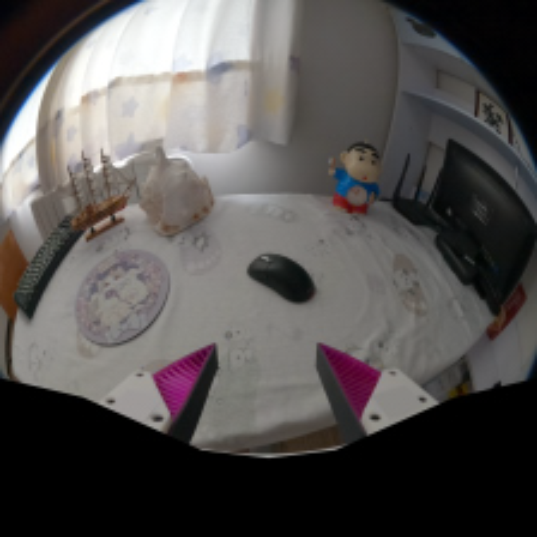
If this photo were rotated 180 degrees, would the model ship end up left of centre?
no
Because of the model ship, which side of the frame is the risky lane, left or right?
left
